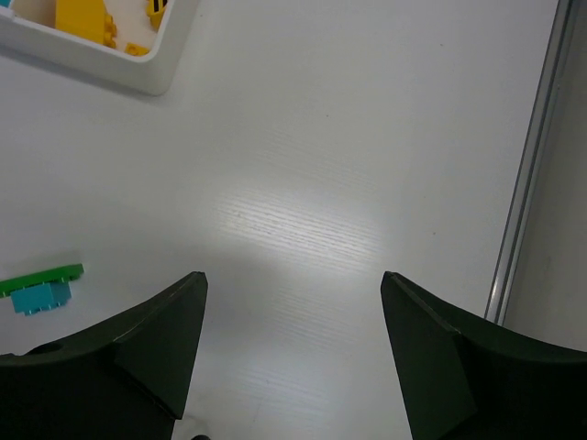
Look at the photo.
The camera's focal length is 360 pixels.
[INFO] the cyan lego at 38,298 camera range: 0.31 metres
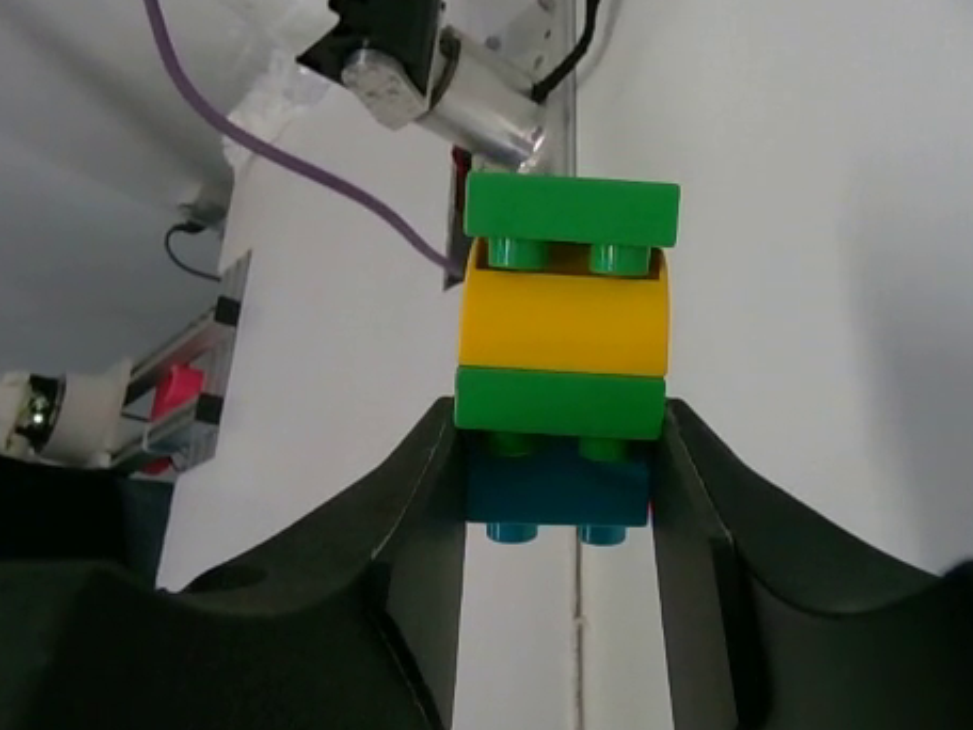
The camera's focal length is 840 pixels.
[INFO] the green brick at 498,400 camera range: 0.13 metres
